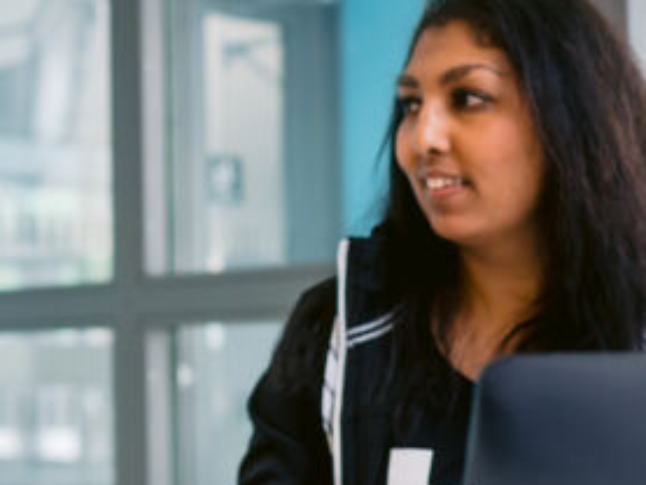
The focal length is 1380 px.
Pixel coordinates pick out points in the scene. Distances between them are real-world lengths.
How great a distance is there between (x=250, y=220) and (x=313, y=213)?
166 millimetres

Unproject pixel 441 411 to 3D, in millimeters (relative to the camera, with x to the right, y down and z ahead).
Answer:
(134, 194, 1620)

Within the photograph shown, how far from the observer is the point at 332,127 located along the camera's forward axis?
3.33 metres

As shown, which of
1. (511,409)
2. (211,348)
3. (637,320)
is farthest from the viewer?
(211,348)

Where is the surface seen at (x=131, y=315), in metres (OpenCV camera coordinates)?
(-0.42, 0.16, 3.00)

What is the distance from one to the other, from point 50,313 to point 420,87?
1.63m

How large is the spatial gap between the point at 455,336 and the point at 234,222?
1.56 metres

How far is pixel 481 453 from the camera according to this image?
2.55 feet

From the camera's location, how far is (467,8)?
5.82ft

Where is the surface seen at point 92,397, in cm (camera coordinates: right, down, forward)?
(-55, 37, 329)

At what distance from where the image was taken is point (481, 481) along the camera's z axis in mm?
780

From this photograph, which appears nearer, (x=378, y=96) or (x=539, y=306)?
(x=539, y=306)

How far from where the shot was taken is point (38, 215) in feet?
11.7

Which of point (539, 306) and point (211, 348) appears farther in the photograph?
point (211, 348)

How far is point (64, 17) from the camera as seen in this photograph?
3.48 m

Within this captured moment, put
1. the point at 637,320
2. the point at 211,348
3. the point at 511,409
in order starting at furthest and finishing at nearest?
the point at 211,348, the point at 637,320, the point at 511,409

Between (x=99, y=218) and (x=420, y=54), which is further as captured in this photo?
(x=99, y=218)

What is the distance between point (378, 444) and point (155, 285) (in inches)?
55.3

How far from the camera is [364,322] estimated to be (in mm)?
1692

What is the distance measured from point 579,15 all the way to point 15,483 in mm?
2406

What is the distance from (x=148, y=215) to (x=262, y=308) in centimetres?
41

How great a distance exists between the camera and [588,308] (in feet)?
5.40

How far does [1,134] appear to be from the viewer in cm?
371
